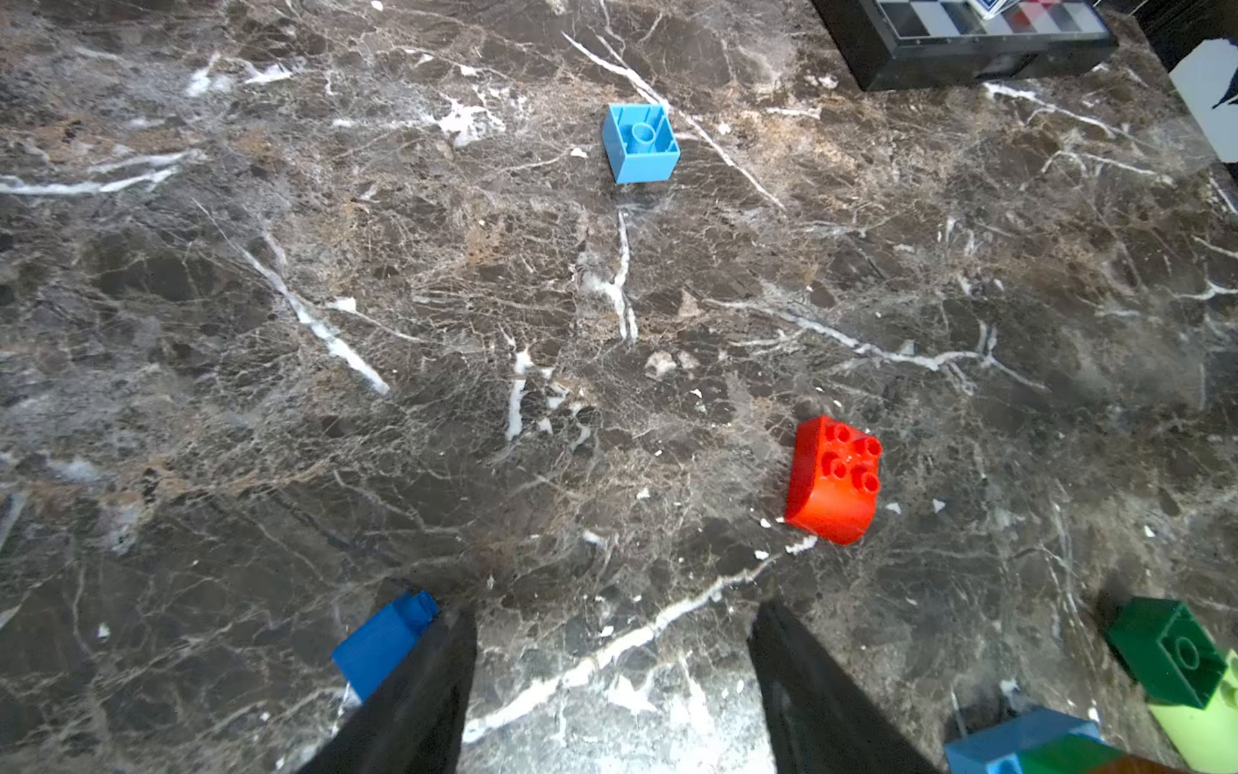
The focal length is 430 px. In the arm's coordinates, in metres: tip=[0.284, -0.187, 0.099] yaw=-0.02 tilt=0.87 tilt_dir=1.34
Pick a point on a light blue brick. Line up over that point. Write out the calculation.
Light blue brick: at (640, 142)
Going straight down, the gripper lands at: (556, 592)
Gap right in the picture: about 0.032 m
Gap up in the picture: about 0.202 m
Picture right, in the arm's axes = (cos(yaw), sin(yaw)) = (cos(-0.02), sin(-0.02)) = (1.000, -0.020)
Picture up, in the arm's axes = (-sin(yaw), cos(yaw)) = (0.020, 1.000)
Move = gap right * picture right + gap up * picture up = 0.032 * (1.000, -0.020) + 0.202 * (0.020, 1.000) = (0.036, 0.201) m
Target = tip + move = (0.284, -0.187) + (0.036, 0.201) = (0.320, 0.014) m
Length of the move = sqrt(0.036^2 + 0.201^2) = 0.204 m
Lined up already (within 0.02 m)? 0.204 >= 0.02, so no
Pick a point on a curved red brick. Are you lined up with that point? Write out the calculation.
Curved red brick: at (835, 478)
Going straight down, the gripper lands at: (556, 592)
Gap right in the picture: about 0.118 m
Gap up in the picture: about 0.042 m
Picture right, in the arm's axes = (cos(yaw), sin(yaw)) = (cos(-0.02), sin(-0.02)) = (1.000, -0.020)
Picture up, in the arm's axes = (-sin(yaw), cos(yaw)) = (0.020, 1.000)
Move = gap right * picture right + gap up * picture up = 0.118 * (1.000, -0.020) + 0.042 * (0.020, 1.000) = (0.119, 0.040) m
Target = tip + move = (0.284, -0.187) + (0.119, 0.040) = (0.403, -0.147) m
Length of the move = sqrt(0.119^2 + 0.040^2) = 0.126 m
Lined up (within 0.02 m)? 0.126 >= 0.02, so no
